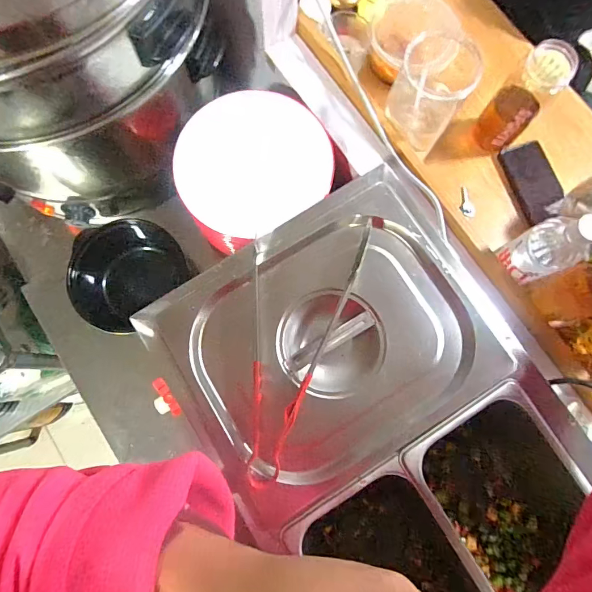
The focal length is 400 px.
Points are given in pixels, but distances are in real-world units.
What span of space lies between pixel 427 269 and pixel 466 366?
0.12 metres

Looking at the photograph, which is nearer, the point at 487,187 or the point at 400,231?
the point at 400,231

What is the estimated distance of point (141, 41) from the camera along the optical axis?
45.5 cm

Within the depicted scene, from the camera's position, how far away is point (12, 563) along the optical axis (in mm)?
187

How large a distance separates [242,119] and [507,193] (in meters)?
0.46

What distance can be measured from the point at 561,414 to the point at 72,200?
779mm

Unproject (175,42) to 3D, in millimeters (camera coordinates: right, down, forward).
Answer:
(-154, -321, 498)

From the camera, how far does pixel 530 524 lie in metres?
0.54

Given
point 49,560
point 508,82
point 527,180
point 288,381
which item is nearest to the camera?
point 49,560

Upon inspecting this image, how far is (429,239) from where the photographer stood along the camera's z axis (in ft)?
1.55

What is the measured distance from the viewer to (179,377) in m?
0.44

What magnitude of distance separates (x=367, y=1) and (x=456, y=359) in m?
0.64

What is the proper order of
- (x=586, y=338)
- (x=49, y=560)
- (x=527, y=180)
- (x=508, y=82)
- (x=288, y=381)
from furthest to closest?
1. (x=527, y=180)
2. (x=508, y=82)
3. (x=586, y=338)
4. (x=288, y=381)
5. (x=49, y=560)

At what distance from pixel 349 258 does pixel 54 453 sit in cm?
140.9

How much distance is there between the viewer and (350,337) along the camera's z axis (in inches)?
18.18

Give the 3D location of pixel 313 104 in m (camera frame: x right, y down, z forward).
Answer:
(0.026, -0.300, 0.618)

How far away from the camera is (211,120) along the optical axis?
0.56 meters

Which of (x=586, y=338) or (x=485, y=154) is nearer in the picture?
(x=586, y=338)

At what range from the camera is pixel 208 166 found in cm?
55.7

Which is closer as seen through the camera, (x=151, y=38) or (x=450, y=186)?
(x=151, y=38)

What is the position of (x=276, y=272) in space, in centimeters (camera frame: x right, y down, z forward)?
(-2.4, -2.8, 47.0)

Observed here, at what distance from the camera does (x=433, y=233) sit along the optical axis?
0.48 m

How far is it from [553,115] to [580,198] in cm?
24.7
